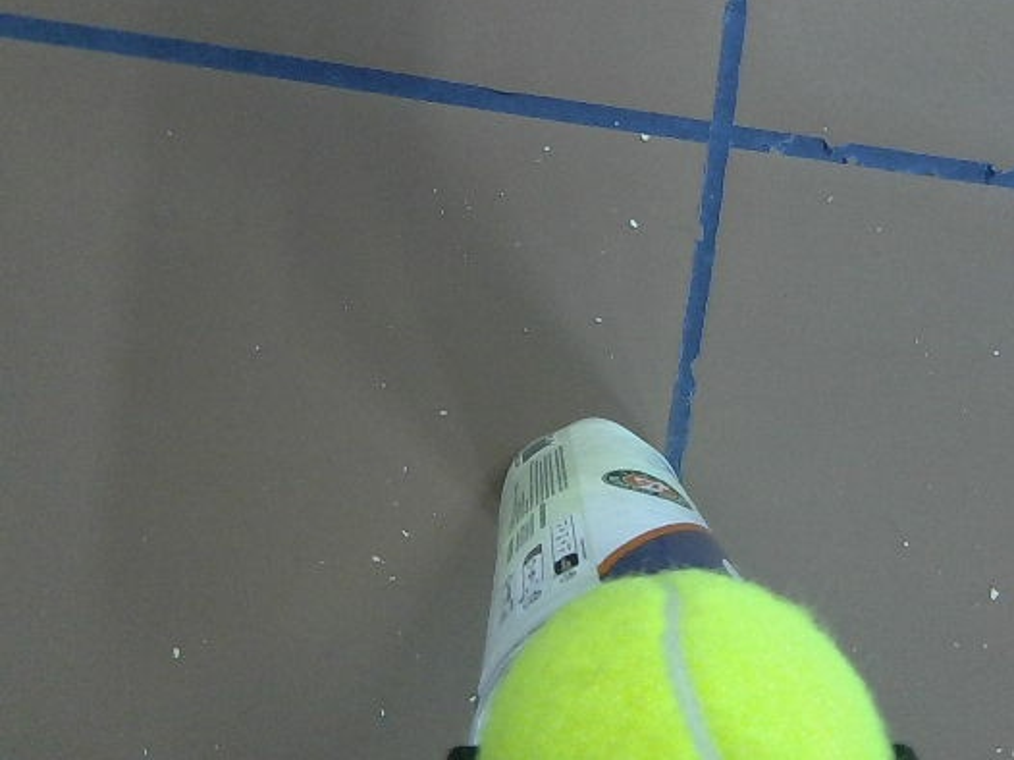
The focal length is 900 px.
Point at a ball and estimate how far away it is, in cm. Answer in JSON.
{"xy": [679, 664], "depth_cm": 14.1}
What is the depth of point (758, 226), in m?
0.400
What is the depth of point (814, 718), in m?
0.135
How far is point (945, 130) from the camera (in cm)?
40.7
